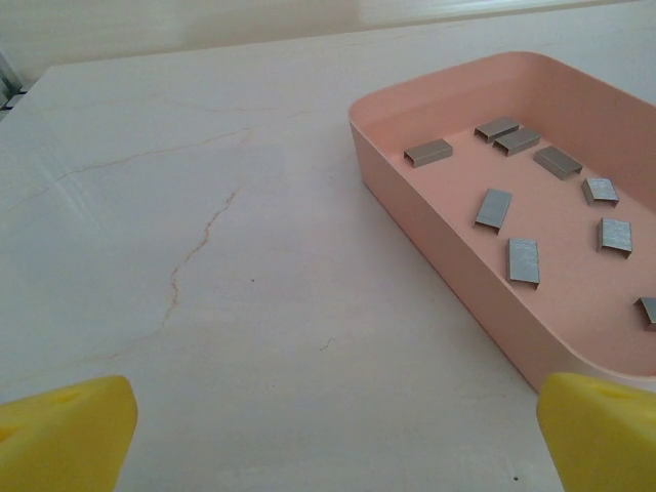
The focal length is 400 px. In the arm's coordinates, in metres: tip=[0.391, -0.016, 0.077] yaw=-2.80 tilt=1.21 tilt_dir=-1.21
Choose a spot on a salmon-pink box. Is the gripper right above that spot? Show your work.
Salmon-pink box: at (579, 323)
Spot straight below the gripper: (346, 471)
Gap right in the image: about 0.099 m
Gap up in the image: about 0.052 m
Image right, in the arm's axes = (cos(yaw), sin(yaw)) = (cos(-2.80), sin(-2.80)) = (-0.942, -0.335)
Image up, in the arm's axes = (-sin(yaw), cos(yaw)) = (0.335, -0.942)
Move = gap right * image right + gap up * image up = 0.099 * (-0.942, -0.335) + 0.052 * (0.335, -0.942) = (-0.076, -0.082) m
New position = tip + move = (0.391, -0.016) + (-0.076, -0.082) = (0.315, -0.098) m
Distance to move = sqrt((-0.076)^2 + (-0.082)^2) = 0.112 m
Lined up (within 0.02 m)? 0.112 >= 0.02, so no
